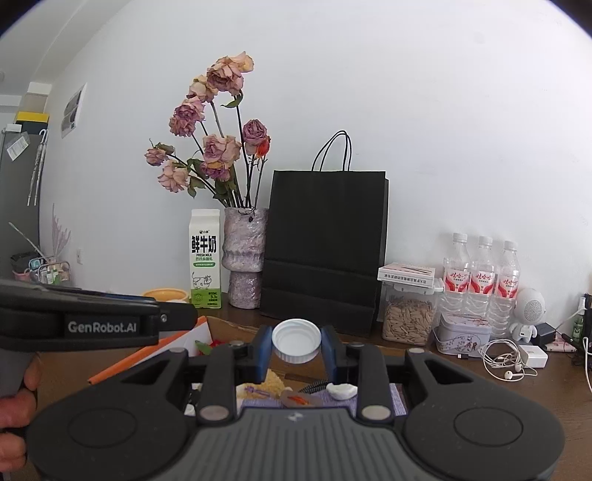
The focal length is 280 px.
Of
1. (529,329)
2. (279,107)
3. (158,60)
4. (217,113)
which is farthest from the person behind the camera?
(158,60)

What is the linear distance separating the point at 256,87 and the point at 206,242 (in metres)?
0.481

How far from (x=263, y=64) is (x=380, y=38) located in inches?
13.76

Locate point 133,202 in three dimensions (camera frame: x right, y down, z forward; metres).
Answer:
(-0.664, -0.261, 0.953)

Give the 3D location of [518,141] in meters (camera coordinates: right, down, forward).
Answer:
(0.516, -0.293, 0.433)

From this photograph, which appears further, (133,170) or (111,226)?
(111,226)

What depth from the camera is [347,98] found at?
1.915 feet

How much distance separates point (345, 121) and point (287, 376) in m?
0.575

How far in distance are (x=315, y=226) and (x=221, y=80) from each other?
343 millimetres

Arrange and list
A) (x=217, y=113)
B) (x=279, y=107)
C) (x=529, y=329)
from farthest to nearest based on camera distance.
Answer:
(x=217, y=113), (x=279, y=107), (x=529, y=329)

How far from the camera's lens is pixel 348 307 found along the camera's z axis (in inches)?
21.33

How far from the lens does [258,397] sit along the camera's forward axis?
24.3 cm

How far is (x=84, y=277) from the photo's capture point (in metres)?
1.253

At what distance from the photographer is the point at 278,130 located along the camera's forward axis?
26.33 inches

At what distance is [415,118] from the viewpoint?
53.0cm

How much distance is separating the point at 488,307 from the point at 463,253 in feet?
0.435

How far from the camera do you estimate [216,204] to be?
0.774 metres

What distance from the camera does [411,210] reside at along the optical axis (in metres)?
0.572

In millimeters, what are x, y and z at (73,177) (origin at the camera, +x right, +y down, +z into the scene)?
(-1405, -568, 1232)

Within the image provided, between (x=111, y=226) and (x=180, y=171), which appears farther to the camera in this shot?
(x=111, y=226)

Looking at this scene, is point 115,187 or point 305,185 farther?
point 115,187

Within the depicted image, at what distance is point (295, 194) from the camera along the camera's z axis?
570 mm

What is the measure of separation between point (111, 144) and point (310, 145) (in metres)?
1.039
